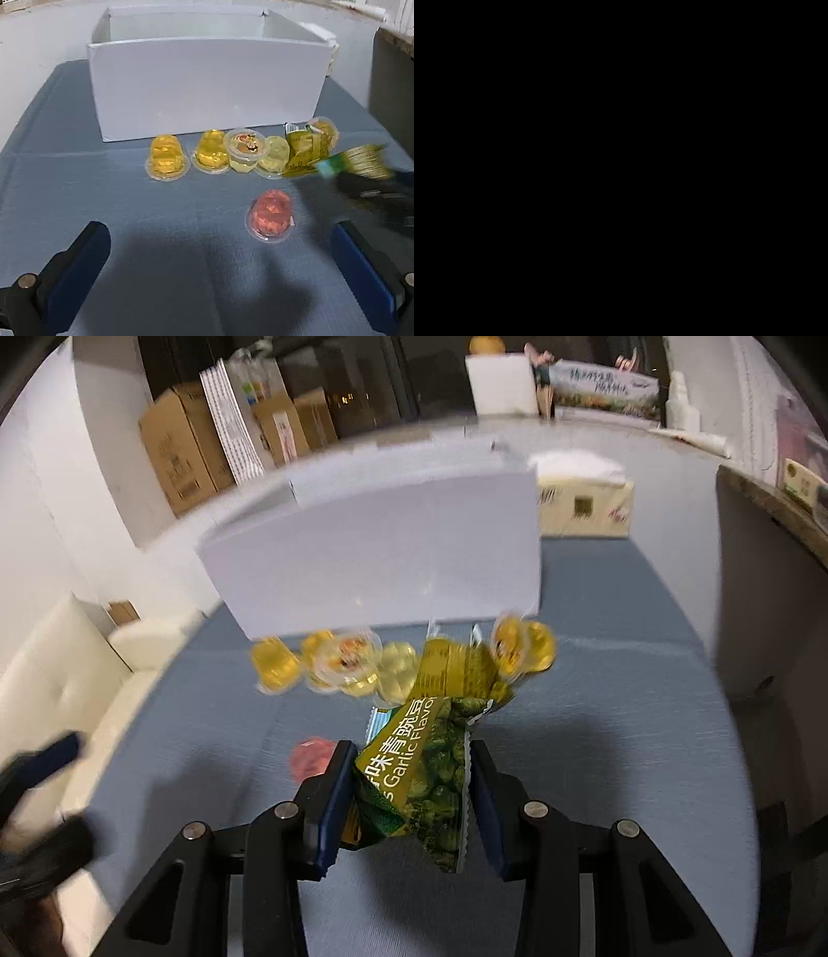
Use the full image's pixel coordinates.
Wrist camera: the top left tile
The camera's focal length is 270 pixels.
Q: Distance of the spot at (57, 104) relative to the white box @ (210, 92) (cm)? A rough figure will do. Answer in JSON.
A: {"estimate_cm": 24}
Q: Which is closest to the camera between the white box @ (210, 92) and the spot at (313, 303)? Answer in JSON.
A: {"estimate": "spot at (313, 303)"}
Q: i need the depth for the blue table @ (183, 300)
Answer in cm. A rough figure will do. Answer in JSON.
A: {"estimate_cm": 18}
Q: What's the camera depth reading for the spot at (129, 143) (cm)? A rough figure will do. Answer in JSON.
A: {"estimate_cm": 30}
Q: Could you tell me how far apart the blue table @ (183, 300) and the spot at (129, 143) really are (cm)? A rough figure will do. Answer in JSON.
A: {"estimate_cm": 19}
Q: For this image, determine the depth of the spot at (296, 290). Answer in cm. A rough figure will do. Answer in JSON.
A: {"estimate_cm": 19}
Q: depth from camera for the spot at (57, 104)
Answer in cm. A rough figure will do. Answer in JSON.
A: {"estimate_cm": 35}
